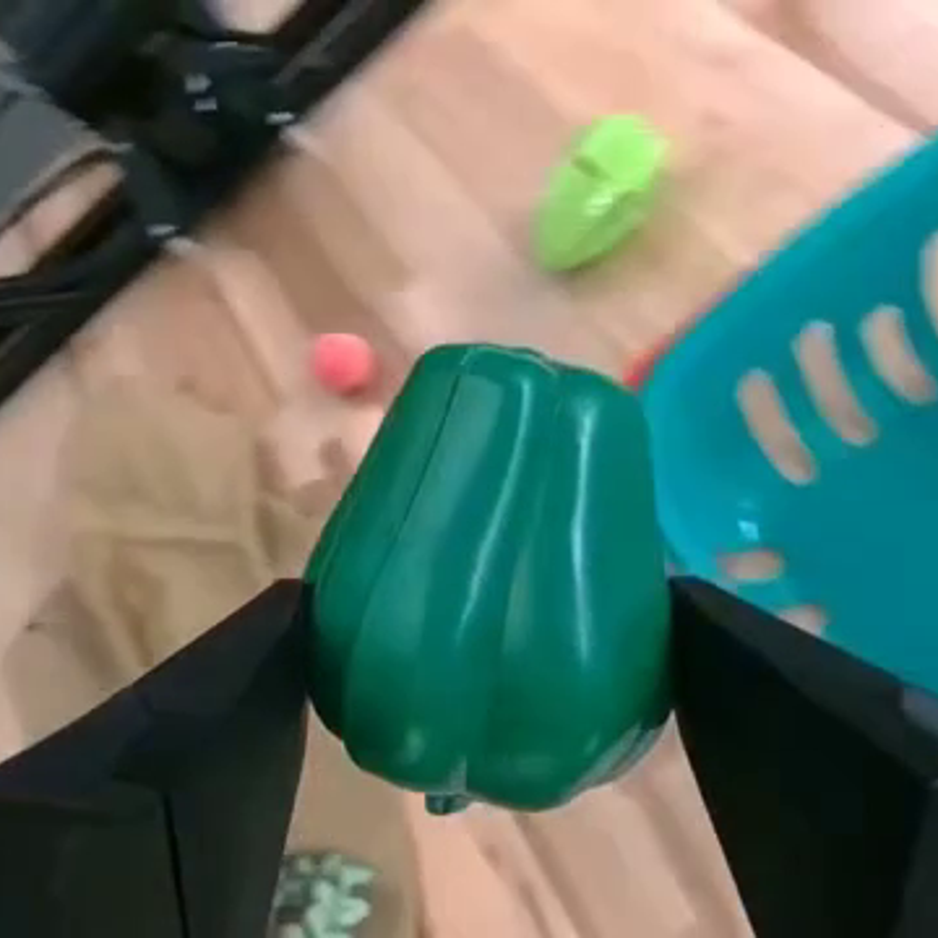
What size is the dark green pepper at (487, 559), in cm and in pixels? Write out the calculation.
Real size: about 5.4 cm
Endpoints: (481, 344), (494, 802)
Size in the image = sqrt((494 - 481)^2 + (802 - 344)^2) = 458 px
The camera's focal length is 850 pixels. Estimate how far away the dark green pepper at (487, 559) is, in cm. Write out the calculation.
Distance = focal length * real size / size in the image = 850 * 5.4 / 458 = 10.0 cm
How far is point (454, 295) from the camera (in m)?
0.45
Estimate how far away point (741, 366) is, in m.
0.29
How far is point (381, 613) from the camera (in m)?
0.09
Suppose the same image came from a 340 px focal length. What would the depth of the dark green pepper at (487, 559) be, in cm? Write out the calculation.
Distance = focal length * real size / size in the image = 340 * 5.4 / 458 = 4.0 cm
